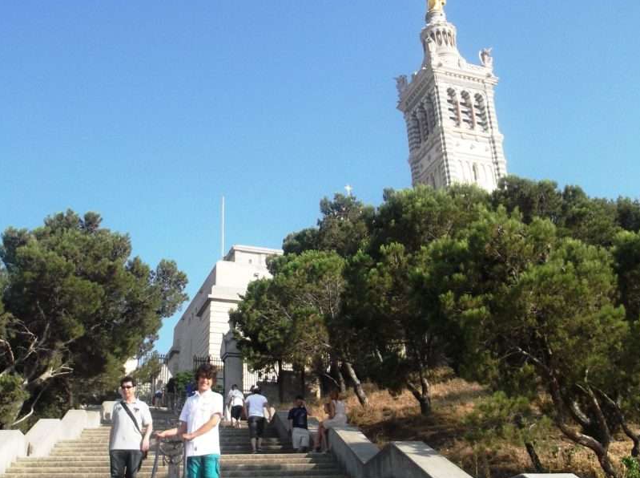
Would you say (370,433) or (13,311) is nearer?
(370,433)

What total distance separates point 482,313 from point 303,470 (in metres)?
3.86

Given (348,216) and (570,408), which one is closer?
(570,408)

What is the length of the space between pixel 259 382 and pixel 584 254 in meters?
16.9

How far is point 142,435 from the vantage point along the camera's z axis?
6959 millimetres

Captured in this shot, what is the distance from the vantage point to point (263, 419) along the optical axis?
1347 cm

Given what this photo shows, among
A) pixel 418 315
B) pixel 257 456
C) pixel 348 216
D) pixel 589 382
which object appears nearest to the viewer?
pixel 589 382

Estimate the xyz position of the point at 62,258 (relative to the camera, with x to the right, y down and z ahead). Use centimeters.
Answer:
(-939, 71, 2413)

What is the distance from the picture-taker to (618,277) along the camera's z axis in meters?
11.2

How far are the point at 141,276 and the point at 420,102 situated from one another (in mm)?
43782

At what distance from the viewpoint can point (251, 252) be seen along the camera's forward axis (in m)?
52.1

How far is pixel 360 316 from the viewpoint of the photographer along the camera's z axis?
15.7m

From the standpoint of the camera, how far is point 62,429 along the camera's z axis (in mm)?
14155

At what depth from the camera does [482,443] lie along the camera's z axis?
30.8 ft

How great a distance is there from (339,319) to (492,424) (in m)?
7.90

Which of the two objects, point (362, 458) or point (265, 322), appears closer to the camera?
point (362, 458)

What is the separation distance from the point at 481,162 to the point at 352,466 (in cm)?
5367

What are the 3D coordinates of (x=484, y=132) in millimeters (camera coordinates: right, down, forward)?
(15362, -9935, 62778)

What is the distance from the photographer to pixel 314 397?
25992mm

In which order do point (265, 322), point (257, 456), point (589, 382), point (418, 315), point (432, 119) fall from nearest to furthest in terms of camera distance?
1. point (589, 382)
2. point (257, 456)
3. point (418, 315)
4. point (265, 322)
5. point (432, 119)

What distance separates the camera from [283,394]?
84.3ft

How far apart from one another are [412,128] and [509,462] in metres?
57.3

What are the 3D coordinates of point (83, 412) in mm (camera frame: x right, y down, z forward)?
(-5888, 4321, 16547)
